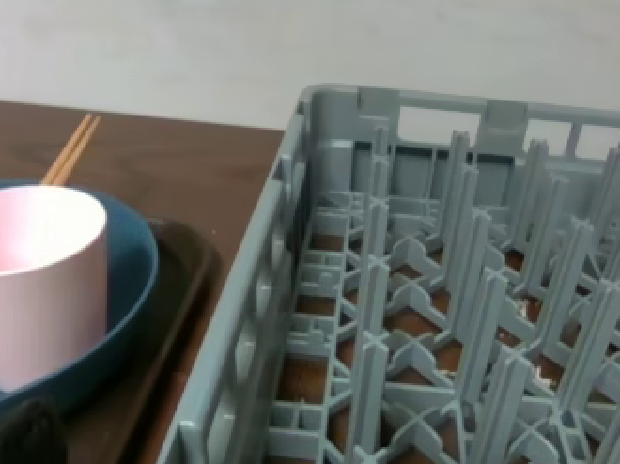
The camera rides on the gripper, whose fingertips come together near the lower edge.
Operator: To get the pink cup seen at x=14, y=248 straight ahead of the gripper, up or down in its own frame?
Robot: Down
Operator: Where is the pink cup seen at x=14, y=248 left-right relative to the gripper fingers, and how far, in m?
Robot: Left by 0.172 m
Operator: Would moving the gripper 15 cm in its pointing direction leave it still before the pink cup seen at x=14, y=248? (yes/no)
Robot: Yes
